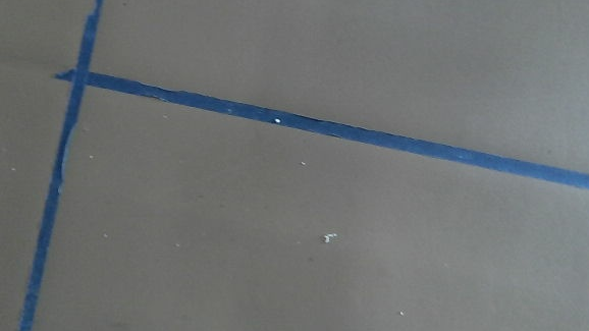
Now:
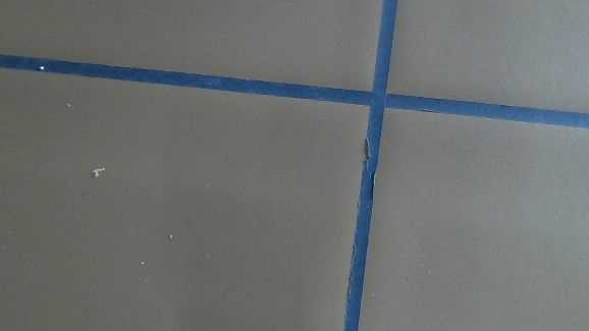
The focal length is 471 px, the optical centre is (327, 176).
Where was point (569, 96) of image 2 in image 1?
out of view
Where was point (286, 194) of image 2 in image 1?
[531, 282]
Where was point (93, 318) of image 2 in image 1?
out of view
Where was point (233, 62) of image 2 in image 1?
[488, 137]
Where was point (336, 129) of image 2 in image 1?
out of view
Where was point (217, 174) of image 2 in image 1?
[458, 254]
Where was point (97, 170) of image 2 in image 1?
[328, 235]
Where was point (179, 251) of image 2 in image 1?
[410, 329]
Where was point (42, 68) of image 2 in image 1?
[277, 121]
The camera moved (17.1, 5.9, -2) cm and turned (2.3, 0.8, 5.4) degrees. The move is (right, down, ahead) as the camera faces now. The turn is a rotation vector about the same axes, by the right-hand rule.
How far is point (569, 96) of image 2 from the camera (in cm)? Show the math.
In image 1: out of view, so can't triangulate
Depth ≈ 33.0 cm
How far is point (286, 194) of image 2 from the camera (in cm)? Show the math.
In image 1: (531, 282)
Lens distortion: small
With the camera's turn undone = (531, 282) rotated by (-2.3, -0.8, -5.4) degrees = (535, 282)
Shift in x = 535 - 286 = 249 px
Pixels from centre = 535 - 327 = 208 px
Depth = (focal length · move right - pixels from centre · move ahead) / shift = (471 · 17.1 - 208 · (-2)) / 249 = (8054.1 - (-416)) / 249 = 8470.1 / 249 = 34.0 cm
